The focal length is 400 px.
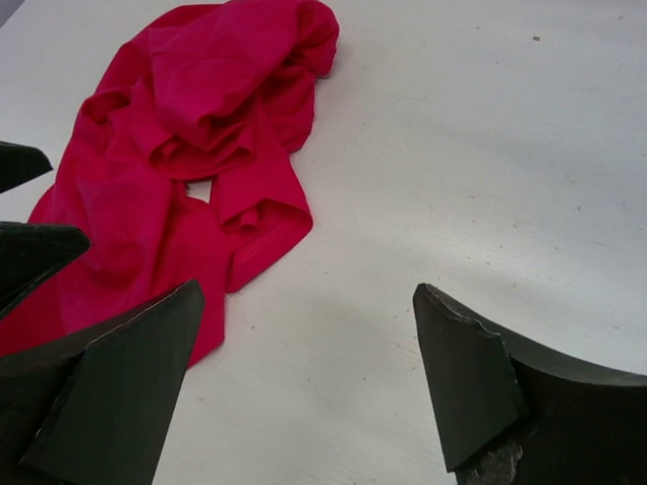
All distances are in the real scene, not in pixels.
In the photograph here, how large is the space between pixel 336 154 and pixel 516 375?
315 millimetres

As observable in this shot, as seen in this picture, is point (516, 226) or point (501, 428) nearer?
point (501, 428)

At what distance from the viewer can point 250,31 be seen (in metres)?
0.354

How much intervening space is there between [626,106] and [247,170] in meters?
0.321

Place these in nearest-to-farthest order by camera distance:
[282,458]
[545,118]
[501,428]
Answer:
1. [501,428]
2. [282,458]
3. [545,118]

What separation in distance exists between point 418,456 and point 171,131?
33.3 centimetres

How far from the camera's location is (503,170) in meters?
0.327

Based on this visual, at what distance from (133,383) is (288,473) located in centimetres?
21.0

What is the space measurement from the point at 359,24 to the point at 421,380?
0.370 meters

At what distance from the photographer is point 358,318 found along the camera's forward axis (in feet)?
0.988

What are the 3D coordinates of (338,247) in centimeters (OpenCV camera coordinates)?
(1.2, 0.4, 32.9)

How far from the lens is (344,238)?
332mm

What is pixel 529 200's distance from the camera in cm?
31.1

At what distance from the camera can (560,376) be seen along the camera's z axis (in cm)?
6.4

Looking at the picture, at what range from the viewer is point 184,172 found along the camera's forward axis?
371mm

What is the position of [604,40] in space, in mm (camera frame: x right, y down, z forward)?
(253, -182, 358)

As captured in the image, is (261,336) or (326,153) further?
(326,153)

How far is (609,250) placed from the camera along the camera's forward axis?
0.283 m

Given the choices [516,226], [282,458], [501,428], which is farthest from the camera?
[516,226]

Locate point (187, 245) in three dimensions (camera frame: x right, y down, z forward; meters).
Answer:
(-0.114, 0.003, 0.334)

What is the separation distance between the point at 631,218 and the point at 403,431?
0.227m

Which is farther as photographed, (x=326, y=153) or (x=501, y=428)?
(x=326, y=153)

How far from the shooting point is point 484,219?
0.313 m
